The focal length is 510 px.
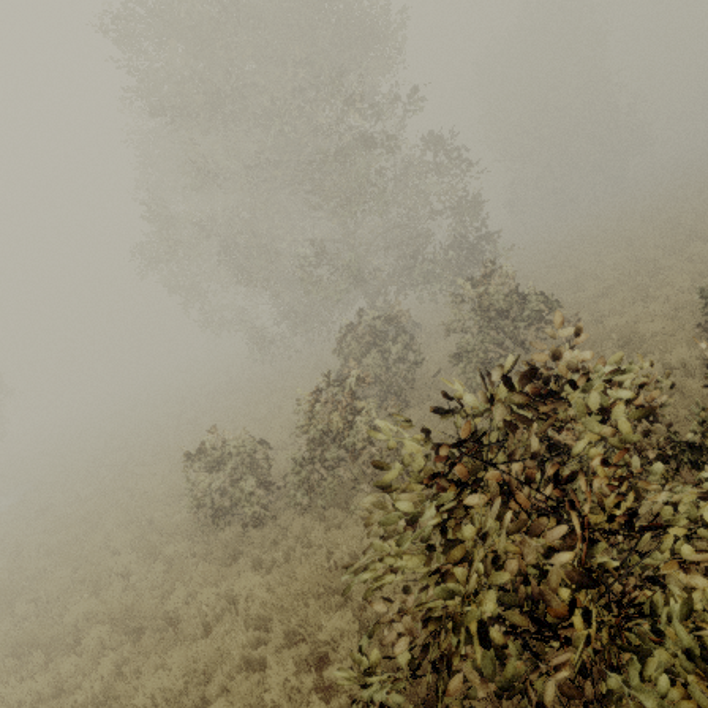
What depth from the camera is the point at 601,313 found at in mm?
15175

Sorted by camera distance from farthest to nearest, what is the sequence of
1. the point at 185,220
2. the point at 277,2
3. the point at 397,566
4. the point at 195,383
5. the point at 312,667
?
the point at 195,383 → the point at 185,220 → the point at 277,2 → the point at 312,667 → the point at 397,566

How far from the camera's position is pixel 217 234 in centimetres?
2184

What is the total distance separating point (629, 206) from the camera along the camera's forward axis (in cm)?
3271

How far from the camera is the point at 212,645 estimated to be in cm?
746

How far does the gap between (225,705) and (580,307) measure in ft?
45.1

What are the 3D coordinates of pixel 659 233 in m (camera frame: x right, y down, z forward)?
(12.67, -5.04, 21.07)

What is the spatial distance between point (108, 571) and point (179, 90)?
596 inches

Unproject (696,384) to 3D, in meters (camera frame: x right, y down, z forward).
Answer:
(5.59, 0.49, 8.40)

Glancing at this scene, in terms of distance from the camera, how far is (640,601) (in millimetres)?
3078

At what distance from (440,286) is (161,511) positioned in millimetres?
13056

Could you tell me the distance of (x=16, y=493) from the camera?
1116 inches

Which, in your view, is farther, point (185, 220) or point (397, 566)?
point (185, 220)

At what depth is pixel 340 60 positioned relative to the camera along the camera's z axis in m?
21.3

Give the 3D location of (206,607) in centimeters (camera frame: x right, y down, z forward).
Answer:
(-250, 426, 861)

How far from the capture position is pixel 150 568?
1118 cm

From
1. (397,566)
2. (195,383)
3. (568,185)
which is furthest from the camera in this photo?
(568,185)

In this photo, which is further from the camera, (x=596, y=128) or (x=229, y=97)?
(x=596, y=128)

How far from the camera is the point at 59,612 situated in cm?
1086

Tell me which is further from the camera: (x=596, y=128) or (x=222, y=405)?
(x=596, y=128)
